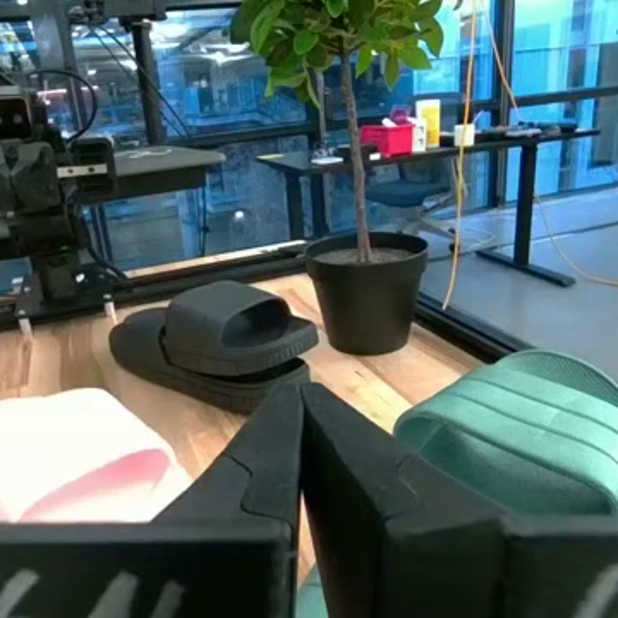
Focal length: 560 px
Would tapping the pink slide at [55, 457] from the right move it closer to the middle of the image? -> no
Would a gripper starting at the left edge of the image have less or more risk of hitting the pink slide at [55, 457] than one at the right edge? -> more
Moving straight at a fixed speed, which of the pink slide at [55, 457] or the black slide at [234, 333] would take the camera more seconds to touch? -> the black slide
